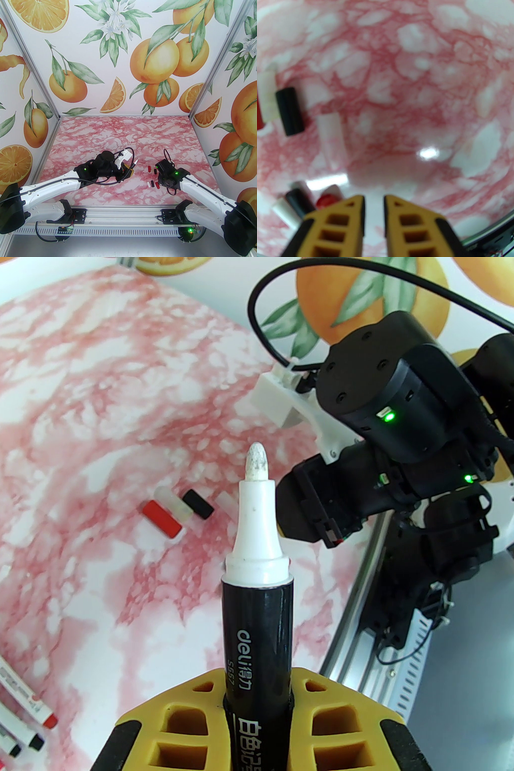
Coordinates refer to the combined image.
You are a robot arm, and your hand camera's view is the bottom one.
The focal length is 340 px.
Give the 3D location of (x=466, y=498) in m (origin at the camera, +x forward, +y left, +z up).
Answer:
(0.289, -0.208, 0.016)

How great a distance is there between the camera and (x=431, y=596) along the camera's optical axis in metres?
0.398

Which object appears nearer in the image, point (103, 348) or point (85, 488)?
point (85, 488)

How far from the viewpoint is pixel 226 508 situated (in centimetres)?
33.8

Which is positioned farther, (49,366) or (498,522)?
(49,366)

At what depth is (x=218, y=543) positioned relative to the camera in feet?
1.056

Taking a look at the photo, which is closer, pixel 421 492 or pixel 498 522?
pixel 421 492

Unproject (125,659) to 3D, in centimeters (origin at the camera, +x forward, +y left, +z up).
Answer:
(23.5, 10.4, -11.5)

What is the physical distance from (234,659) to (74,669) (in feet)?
0.717

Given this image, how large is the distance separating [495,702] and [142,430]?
65.3cm

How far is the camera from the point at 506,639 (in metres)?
0.458

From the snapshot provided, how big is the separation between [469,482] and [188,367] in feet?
1.261

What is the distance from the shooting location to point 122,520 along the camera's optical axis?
291 millimetres

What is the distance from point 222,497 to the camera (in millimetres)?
337

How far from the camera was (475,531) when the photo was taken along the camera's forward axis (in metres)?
0.273

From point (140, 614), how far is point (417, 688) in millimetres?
323

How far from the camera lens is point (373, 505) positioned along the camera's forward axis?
0.767 ft
